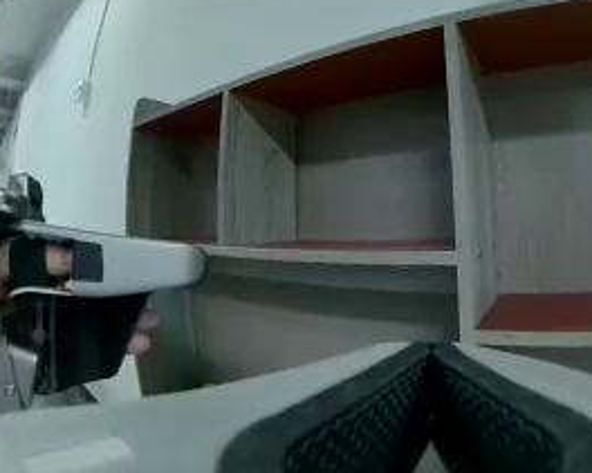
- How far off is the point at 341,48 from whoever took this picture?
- around 31.4 cm
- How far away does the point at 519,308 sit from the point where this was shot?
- around 26.9 cm
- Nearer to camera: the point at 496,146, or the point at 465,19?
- the point at 465,19
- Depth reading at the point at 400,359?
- around 9.9 cm
